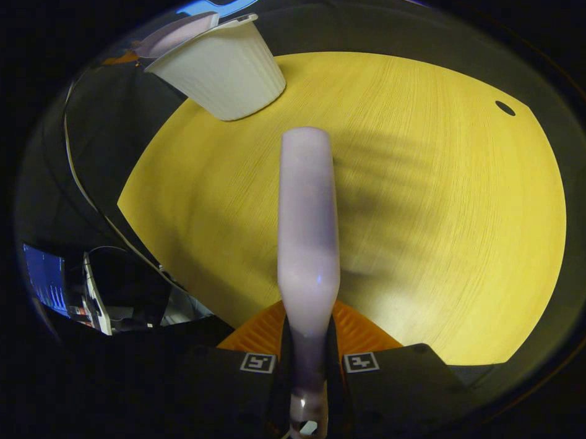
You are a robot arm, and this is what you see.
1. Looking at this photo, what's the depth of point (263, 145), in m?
0.19 m.
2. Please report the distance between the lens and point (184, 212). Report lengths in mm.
215 mm.
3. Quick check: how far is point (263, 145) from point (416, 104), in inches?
7 in.
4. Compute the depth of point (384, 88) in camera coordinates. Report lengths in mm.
157 mm.
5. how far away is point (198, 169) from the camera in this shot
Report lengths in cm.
22 cm.
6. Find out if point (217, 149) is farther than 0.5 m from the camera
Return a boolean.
False
